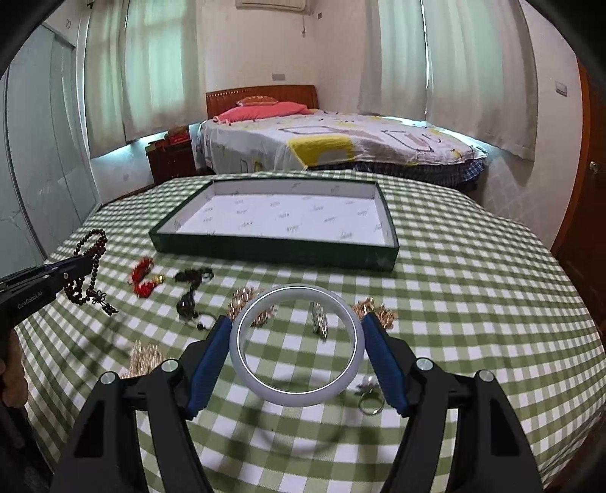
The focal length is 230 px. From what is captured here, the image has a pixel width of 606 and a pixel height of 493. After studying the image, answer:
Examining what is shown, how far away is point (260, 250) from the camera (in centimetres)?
26.1

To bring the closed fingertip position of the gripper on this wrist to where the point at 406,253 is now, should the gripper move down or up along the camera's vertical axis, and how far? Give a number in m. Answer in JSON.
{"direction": "up", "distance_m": 0.045}

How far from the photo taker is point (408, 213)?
360 mm

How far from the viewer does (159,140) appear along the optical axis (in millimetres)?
1720

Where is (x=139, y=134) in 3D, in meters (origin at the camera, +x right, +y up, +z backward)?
(-1.560, 1.259, -1.671)

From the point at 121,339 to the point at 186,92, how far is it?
2.520m

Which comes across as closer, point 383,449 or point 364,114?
point 383,449

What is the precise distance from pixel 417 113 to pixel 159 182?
234.7cm

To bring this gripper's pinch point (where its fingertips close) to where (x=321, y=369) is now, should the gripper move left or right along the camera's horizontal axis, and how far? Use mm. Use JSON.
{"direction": "right", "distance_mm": 19}

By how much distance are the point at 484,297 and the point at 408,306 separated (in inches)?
4.37

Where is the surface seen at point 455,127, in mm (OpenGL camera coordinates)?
(1097, 911, -1117)

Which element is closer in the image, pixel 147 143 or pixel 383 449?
pixel 383 449

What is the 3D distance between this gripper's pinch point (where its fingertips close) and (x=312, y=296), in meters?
0.018

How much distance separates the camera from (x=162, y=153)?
1724mm

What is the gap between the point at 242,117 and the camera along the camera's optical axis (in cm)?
178.1

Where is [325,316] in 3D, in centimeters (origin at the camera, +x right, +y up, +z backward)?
(2.7, -5.0, -20.6)

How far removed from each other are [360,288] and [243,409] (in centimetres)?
15.9

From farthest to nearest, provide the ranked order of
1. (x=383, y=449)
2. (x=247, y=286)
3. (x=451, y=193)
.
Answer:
(x=451, y=193), (x=247, y=286), (x=383, y=449)

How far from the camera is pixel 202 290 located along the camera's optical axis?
0.239 metres

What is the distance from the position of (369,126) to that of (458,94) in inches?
31.92

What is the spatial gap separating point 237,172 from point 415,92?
4.851ft

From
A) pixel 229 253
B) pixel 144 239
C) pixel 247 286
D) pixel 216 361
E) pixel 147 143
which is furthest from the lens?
pixel 147 143

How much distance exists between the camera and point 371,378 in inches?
6.08

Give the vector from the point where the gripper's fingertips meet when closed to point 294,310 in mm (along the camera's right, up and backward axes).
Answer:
(-3, -10, -86)

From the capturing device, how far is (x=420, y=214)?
35.8cm

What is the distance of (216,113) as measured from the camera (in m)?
2.000

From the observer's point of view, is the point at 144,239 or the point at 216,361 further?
the point at 144,239
